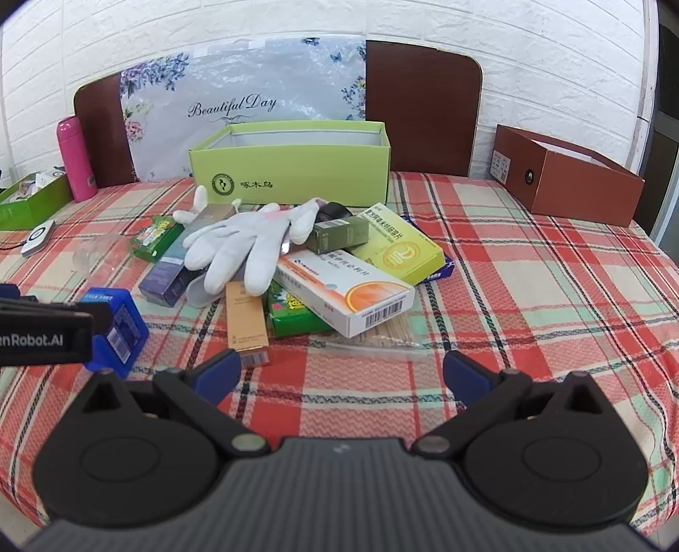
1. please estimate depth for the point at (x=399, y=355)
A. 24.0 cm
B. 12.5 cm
A
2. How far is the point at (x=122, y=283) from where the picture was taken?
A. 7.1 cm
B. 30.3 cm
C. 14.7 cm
B
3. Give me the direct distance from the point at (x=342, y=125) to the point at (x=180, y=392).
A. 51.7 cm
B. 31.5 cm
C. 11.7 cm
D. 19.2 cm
A
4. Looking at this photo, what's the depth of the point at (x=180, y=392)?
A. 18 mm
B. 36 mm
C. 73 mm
C
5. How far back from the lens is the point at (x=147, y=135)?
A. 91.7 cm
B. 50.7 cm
B
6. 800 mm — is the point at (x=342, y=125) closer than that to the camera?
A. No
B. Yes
B
